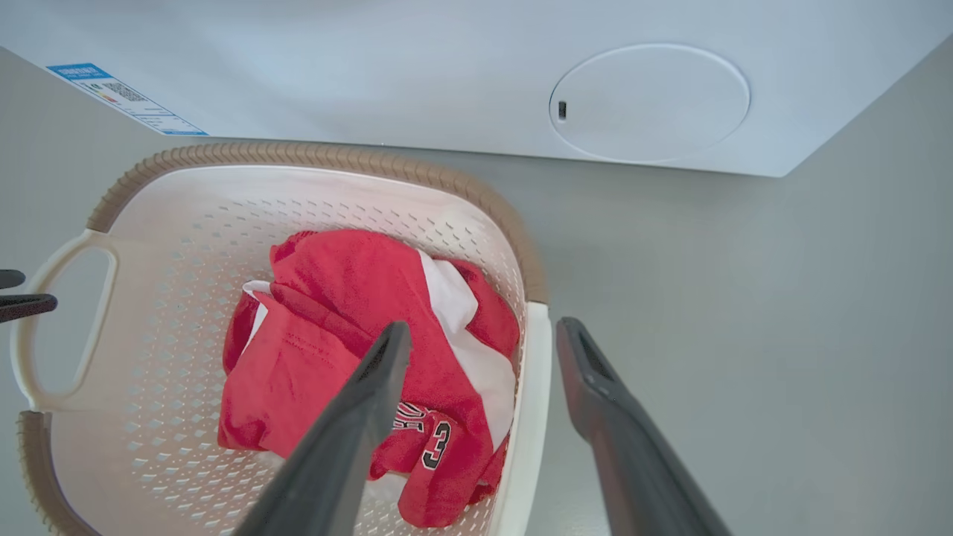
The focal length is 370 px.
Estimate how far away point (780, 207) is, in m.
0.28
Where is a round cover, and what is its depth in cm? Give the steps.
Position in the image: (648, 102)
Endpoints: (551, 103), (749, 103)
Size in pixels = 749 − 551 = 198 px
Real size ≈ 9.9 cm
Depth = focal length × real size / size in pixels = 370 × 9.9 / 198 = 18.5 cm
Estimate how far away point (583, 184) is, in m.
0.32
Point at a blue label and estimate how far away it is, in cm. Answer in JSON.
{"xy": [122, 96], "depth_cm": 30.7}
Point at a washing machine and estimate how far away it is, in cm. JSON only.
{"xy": [417, 68], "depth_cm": 20.0}
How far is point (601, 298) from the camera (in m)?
0.30
